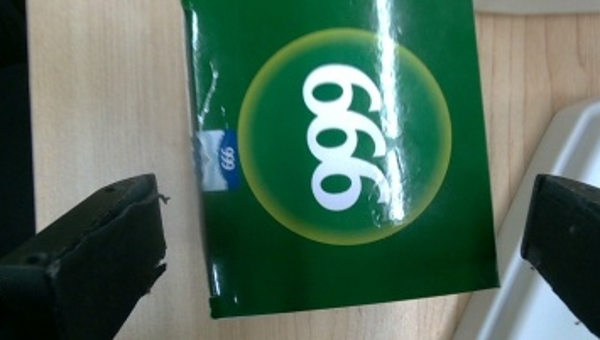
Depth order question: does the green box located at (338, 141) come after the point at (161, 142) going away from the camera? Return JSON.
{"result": false}
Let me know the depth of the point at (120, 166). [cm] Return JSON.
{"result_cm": 16.9}
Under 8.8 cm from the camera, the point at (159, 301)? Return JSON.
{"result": false}
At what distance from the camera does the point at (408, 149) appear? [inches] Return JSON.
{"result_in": 3.6}
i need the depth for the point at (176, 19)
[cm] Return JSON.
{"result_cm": 16.8}
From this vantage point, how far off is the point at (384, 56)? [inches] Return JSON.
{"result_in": 3.6}
